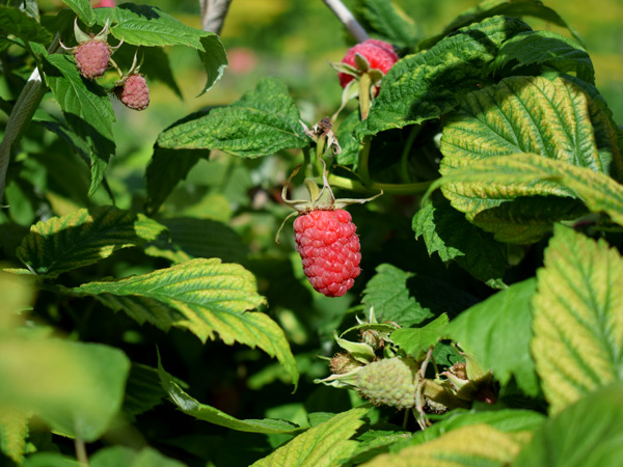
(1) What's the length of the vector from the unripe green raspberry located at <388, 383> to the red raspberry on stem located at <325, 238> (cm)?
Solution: 5.8 centimetres.
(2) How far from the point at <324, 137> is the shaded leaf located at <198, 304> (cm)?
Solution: 7.7 centimetres.
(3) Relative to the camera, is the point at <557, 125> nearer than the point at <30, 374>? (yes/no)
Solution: No.
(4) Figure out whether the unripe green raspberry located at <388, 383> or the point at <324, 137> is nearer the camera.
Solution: The unripe green raspberry located at <388, 383>.
